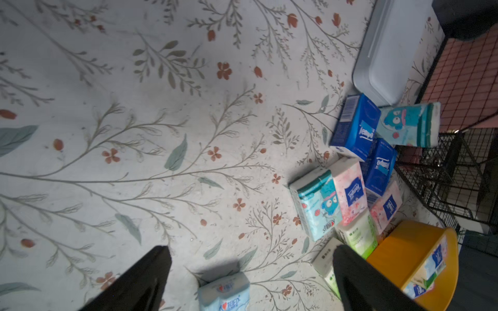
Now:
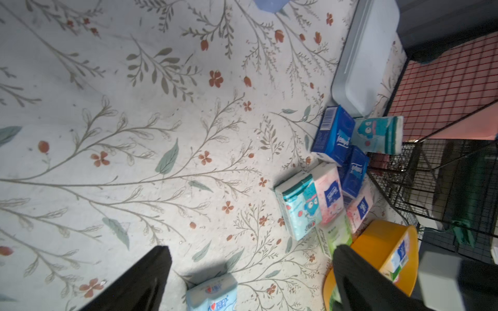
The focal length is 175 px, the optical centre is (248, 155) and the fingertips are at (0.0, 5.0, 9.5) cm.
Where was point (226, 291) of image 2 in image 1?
[238, 291]
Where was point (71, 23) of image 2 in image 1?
[78, 22]
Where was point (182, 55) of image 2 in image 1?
[188, 47]
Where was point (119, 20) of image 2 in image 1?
[124, 15]
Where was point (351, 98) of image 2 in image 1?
[376, 85]
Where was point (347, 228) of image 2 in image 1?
[371, 230]
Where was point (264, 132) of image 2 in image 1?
[277, 126]
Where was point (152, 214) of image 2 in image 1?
[162, 211]
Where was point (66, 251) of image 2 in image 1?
[82, 245]
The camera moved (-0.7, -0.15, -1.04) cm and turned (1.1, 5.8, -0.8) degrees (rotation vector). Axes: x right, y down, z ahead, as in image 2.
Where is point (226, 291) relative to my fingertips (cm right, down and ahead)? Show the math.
Same point in image 1: (238, 291)
Lens distortion: small
Without the rotation = (238, 291) rotated by (-1.1, -5.8, 0.8) degrees = (218, 298)
Parallax in x = 218 - 226 = -8 px, too small to triangulate
Depth by eye ≈ 18.5 cm
Right of the camera ≈ -2.3 cm
Down from the camera ≈ 13.6 cm
From the fingertips = (right, down, depth) - fingertips = (-2.3, 13.6, 18.5) - (0.0, 5.0, 9.5) = (-2.3, 8.6, 9.0) cm
If I closed now, would that point be between the fingertips? no
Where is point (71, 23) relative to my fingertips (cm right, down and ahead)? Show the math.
Same point in image 1: (78, 22)
Lens distortion: small
Without the rotation = (78, 22) rotated by (-1.1, -5.8, 0.8) degrees = (45, 10)
Parallax in x = 45 - 71 = -26 px
Pixels from centre = 45 - 248 = -203 px
Depth = (focal length × move right - pixels from centre × move ahead) / parallax = (175 × (-0.7) - (-203) × (-1.04)) / (-26) = (-122.5 - 211.12) / (-26) = -333.62 / (-26) = 12.8 cm
Right of the camera ≈ -13.0 cm
Down from the camera ≈ -9.1 cm
From the fingertips = (right, down, depth) - fingertips = (-13.0, -9.1, 12.8) - (0.0, 5.0, 9.5) = (-13.0, -14.1, 3.3) cm
If I closed now, would that point be between the fingertips? no
